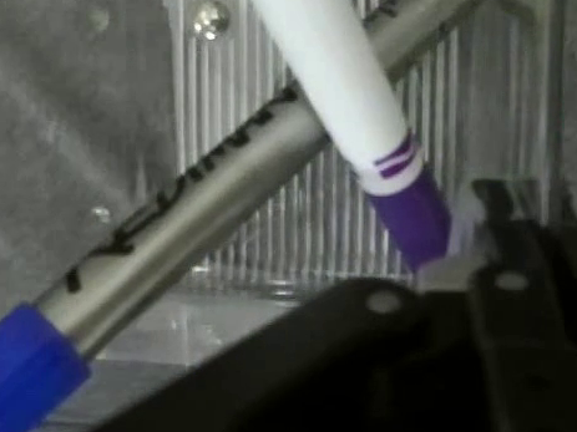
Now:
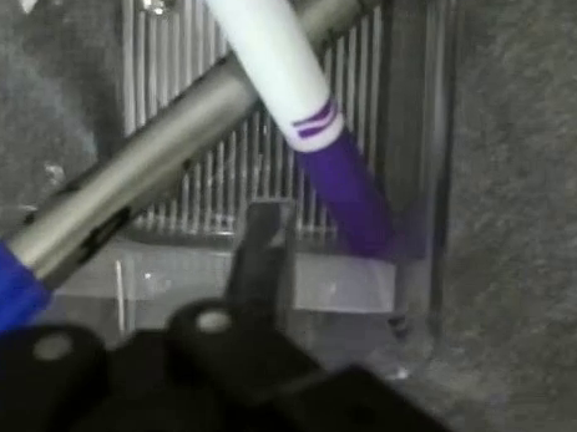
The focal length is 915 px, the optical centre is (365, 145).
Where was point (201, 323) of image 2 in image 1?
on the gripper
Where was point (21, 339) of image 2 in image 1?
on the gripper
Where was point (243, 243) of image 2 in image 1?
on the gripper
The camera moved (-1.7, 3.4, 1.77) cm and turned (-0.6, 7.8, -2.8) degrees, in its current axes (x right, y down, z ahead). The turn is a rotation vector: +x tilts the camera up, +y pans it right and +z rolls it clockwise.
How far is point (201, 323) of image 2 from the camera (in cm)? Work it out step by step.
Same point in image 1: it moves with the camera, so can't triangulate
Depth by eye ~ 11.5 cm
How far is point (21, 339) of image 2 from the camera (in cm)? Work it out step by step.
Same point in image 1: it moves with the camera, so can't triangulate
Depth by eye ~ 10.8 cm
